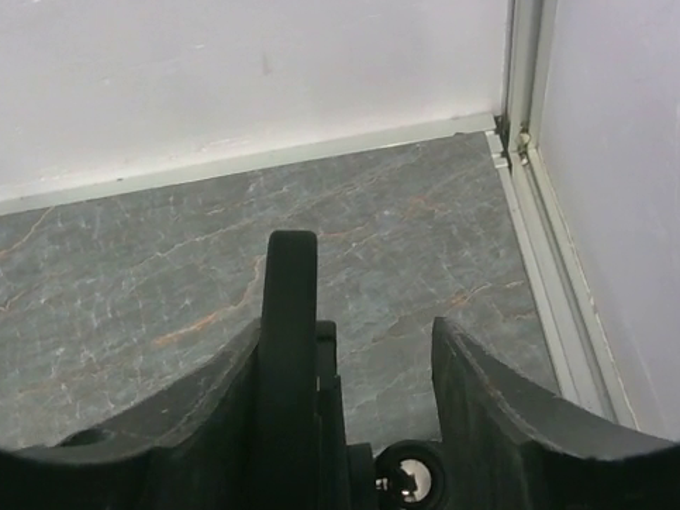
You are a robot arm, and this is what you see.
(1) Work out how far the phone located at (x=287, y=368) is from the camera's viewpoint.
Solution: 0.117 m
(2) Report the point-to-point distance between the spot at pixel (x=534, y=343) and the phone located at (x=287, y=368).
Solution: 0.299 m
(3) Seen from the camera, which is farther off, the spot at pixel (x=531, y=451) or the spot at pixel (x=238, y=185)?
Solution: the spot at pixel (x=238, y=185)
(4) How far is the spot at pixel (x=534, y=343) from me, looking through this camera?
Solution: 0.376 m
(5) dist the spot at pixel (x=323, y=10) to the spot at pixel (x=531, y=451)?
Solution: 0.429 m
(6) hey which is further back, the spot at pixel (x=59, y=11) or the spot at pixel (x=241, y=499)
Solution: the spot at pixel (x=59, y=11)
